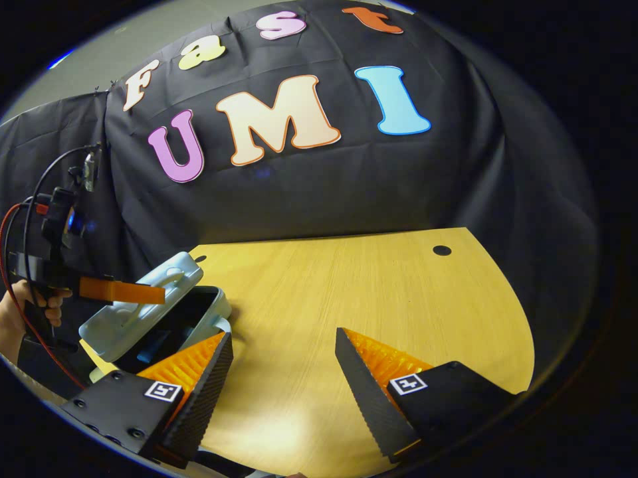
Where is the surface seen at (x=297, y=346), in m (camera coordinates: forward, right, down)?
(0.363, -0.033, 0.234)

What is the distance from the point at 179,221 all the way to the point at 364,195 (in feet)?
2.545

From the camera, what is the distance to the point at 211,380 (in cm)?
7.7

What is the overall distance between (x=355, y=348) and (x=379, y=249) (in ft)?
1.838

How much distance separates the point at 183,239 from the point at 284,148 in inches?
26.11

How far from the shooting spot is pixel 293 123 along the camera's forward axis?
2.002 ft

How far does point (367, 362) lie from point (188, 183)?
877 mm

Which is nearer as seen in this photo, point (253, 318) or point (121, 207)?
point (253, 318)

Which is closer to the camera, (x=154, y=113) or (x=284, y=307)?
(x=284, y=307)

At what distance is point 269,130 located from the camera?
2.046 ft

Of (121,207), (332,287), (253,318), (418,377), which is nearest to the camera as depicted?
(418,377)

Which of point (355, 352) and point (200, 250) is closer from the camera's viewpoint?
point (355, 352)

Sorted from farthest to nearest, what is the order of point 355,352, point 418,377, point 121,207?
point 121,207, point 355,352, point 418,377

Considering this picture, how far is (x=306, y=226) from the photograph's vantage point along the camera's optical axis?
77.6 centimetres

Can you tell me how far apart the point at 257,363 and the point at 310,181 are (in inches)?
24.23

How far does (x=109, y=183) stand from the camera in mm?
645

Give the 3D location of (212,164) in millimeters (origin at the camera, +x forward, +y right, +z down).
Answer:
(673, -379, -320)

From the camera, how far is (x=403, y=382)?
69 millimetres

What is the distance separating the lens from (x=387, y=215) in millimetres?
724

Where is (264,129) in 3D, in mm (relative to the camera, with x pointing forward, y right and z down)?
(621, -165, -426)

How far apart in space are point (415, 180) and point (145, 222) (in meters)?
1.186

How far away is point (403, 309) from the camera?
41.2 centimetres

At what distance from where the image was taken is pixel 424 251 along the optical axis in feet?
1.962
